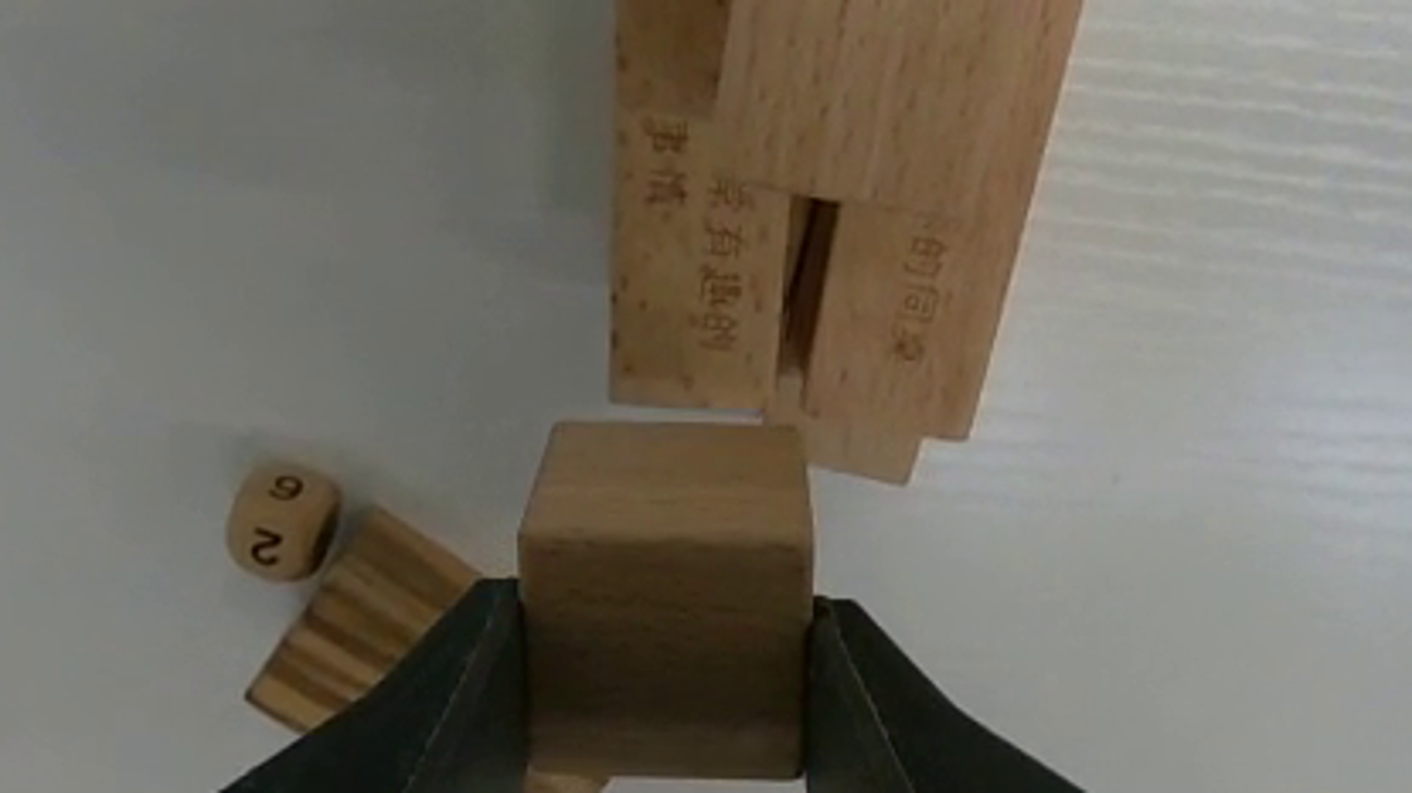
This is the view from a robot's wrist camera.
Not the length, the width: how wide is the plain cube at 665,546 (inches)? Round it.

1

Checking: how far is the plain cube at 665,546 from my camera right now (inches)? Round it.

5

